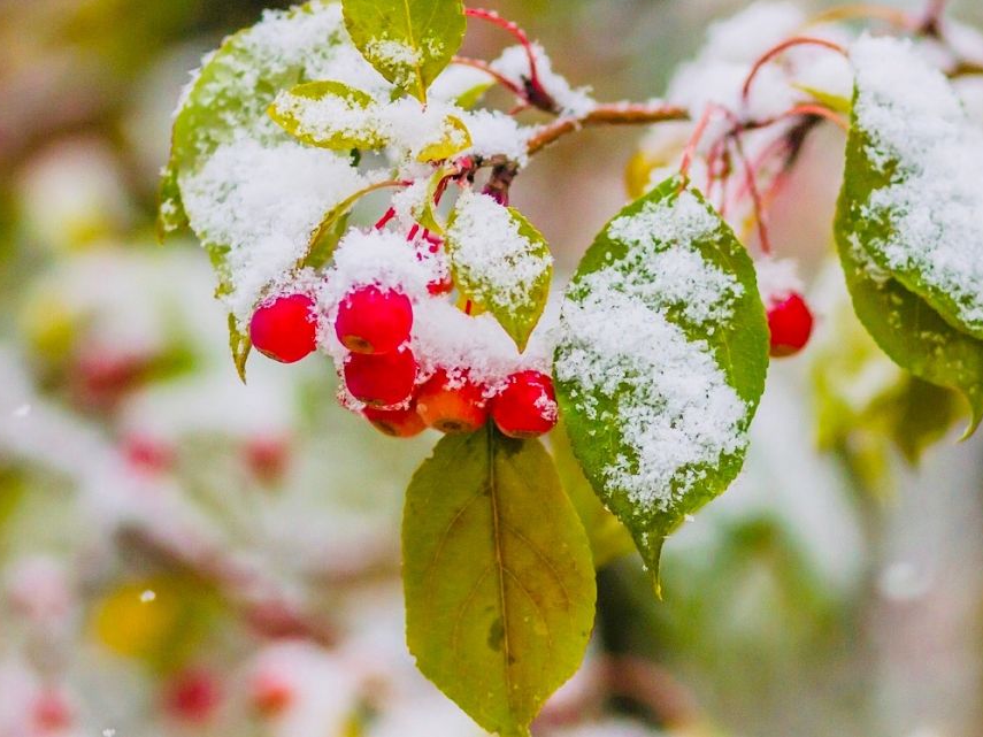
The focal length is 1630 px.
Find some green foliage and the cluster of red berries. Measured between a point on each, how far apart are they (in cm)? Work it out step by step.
Green foliage: pixel (632, 386), depth ~ 19.9 cm
Cluster of red berries: pixel (400, 369), depth ~ 20.4 cm
Difference across the image ~ 2.9 cm
Depth difference = 20.4 - 19.9 = 0.5 cm
Straight-line distance = sqrt(difference across the image**2 + depth difference**2) = sqrt(2.9**2 + 0.5**2) = 2.9 cm
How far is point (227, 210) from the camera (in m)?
0.216
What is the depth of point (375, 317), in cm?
19.7
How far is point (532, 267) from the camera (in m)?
0.194
